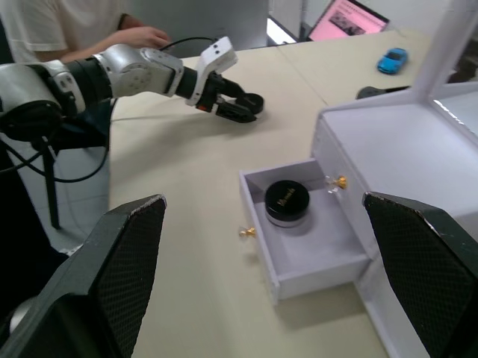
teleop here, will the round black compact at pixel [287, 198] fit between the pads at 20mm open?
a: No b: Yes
a
